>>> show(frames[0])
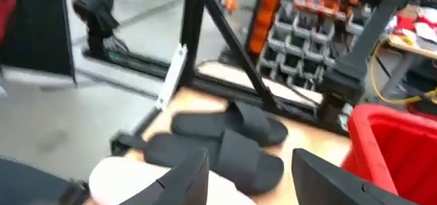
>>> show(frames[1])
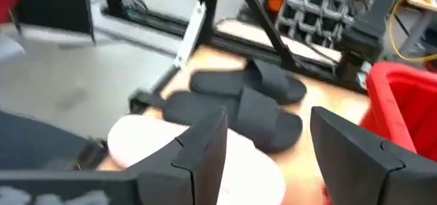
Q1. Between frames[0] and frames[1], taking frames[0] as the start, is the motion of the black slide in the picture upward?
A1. yes

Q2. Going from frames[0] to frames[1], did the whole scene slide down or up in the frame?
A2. up

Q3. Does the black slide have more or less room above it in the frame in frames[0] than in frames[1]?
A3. more

